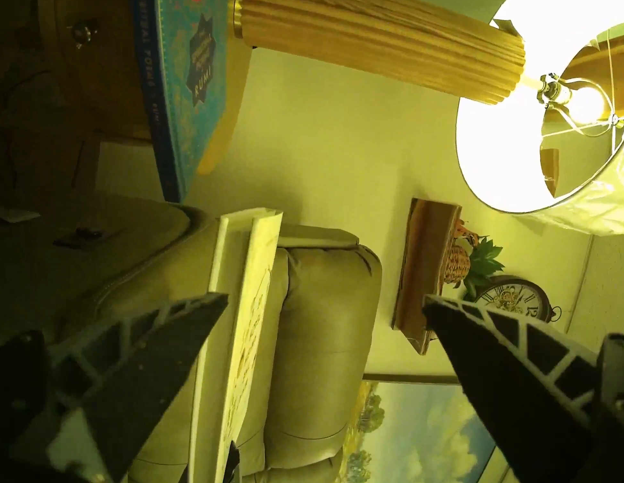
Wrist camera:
Input: Depth to the lamp at [380, 36], please. Measure in inches.
Output: 14.9
Input: Tell me if the blue book at [189, 40] is nearer to the camera than 20 in. Return a boolean.
Output: true
Input: Is the point at [345, 192] less than 40 in out from the lens? Return a boolean.
Output: false
Input: Distance of the point at [144, 396] from the lens? Measure in inches.
Output: 3.0
